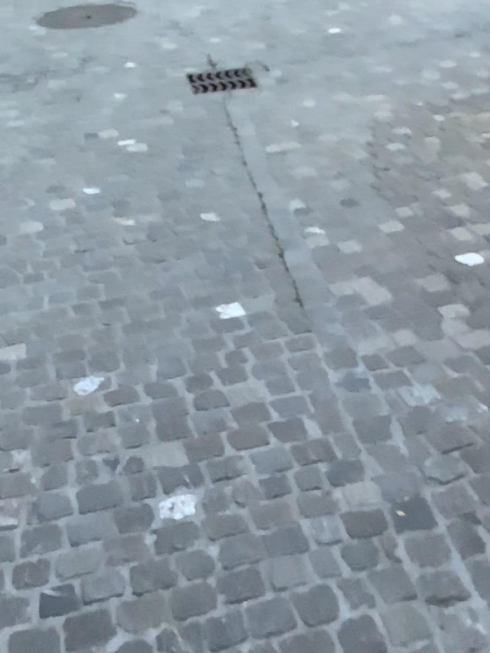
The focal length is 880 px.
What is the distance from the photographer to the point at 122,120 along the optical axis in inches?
188

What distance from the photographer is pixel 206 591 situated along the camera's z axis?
1761mm

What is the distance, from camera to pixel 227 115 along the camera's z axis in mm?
4701

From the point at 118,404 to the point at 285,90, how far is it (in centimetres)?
310

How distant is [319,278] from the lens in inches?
117

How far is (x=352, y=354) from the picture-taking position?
2.54m

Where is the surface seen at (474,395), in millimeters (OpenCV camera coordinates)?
(602, 181, 2296)

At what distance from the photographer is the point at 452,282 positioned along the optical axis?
2862 millimetres

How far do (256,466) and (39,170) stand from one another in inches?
99.3

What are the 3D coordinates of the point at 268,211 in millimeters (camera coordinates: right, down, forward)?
(96, -454, 3537)

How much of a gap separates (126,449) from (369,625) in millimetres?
811

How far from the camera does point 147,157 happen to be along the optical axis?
422 centimetres

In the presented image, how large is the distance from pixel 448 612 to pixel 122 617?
0.64m

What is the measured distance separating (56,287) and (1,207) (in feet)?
2.92

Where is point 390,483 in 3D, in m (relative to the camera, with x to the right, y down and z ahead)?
(0.34, 0.37, 2.03)

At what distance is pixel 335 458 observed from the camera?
2.12m

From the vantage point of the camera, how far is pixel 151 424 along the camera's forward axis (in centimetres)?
230
